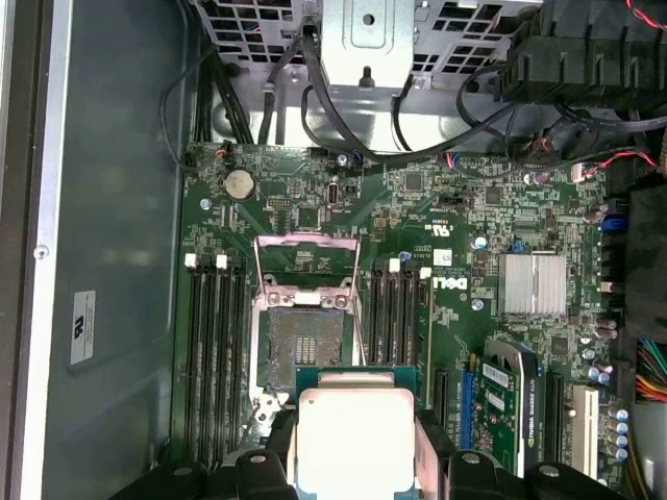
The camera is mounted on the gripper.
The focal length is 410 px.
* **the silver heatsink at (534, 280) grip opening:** 47 mm
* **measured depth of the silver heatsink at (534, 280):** 286 mm
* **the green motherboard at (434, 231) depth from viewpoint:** 296 mm
